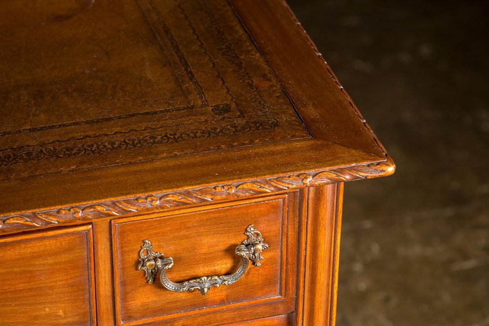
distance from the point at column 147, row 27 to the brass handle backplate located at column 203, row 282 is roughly 0.31 m
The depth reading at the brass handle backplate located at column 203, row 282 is 1.33 m.
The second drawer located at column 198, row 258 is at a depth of 1.33 m.
